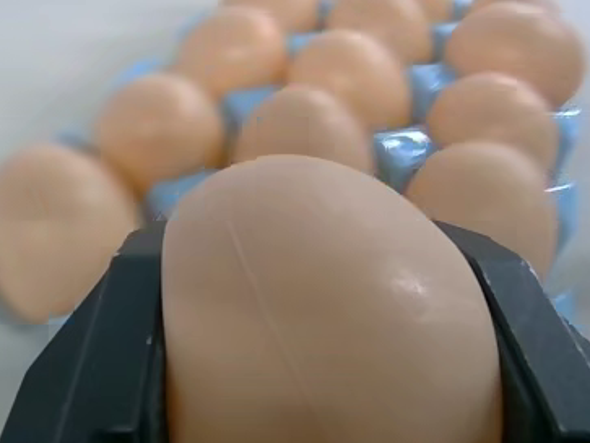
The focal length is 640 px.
Does pixel x=272, y=301 fall at a range of less than 10 centimetres from the camera? Return a boolean. True
Is pixel x=147, y=187 more than 10 centimetres from where the picture was taken? Return a boolean. True
What's the z-distance of pixel x=309, y=229 from the camera? Answer in cm. Digits only. 6.8
How far would I have to move to get from pixel x=70, y=250 to pixel x=147, y=187 in a straight line? Answer in cm. Digits only. 2.8
Of pixel x=70, y=250 and pixel x=322, y=177, which lies nearer to the camera? pixel x=322, y=177
How far into the scene is pixel x=490, y=396, counting from the camera? Answer in cm. Digits only. 6.5
What distance is pixel x=262, y=404 from the camera at? Answer in cm. Digits only. 6.3
